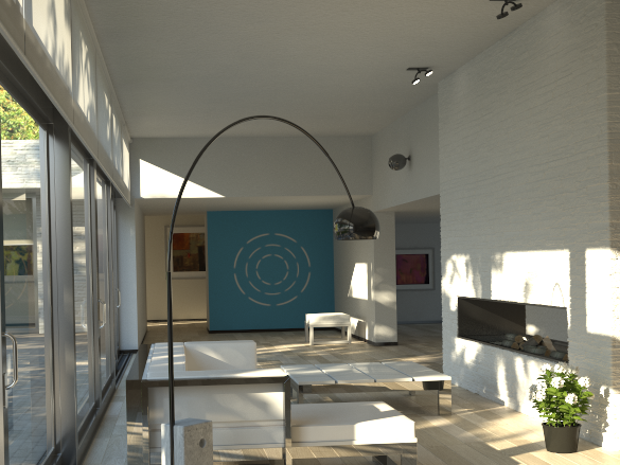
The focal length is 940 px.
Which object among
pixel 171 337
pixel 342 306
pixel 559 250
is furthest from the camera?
pixel 342 306

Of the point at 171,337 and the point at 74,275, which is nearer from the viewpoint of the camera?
the point at 171,337

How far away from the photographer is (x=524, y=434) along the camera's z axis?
6601 mm

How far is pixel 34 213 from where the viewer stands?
16.5 ft

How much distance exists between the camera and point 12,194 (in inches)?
171

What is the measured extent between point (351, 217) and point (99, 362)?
2.87 metres

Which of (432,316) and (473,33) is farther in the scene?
(432,316)

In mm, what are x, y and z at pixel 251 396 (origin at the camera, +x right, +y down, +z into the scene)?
(-308, 869, 4926)

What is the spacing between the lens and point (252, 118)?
495 centimetres

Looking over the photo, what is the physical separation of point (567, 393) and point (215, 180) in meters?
8.18

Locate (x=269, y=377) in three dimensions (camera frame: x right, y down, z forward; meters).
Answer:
(-0.21, 0.76, 4.86)

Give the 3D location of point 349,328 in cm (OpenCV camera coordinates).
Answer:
(59, 145, 1412)

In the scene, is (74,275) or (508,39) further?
(508,39)

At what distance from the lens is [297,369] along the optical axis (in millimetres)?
8178

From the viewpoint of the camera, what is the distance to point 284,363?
37.6 feet

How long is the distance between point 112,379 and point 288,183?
5.10 meters

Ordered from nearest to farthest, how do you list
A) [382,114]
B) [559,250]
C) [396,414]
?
[396,414], [559,250], [382,114]

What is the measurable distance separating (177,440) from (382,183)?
29.7 feet

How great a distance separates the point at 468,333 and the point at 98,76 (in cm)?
427

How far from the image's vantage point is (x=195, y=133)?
13.0m

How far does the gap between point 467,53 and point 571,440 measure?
383 centimetres

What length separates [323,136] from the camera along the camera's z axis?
13.6 meters

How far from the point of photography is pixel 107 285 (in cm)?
918
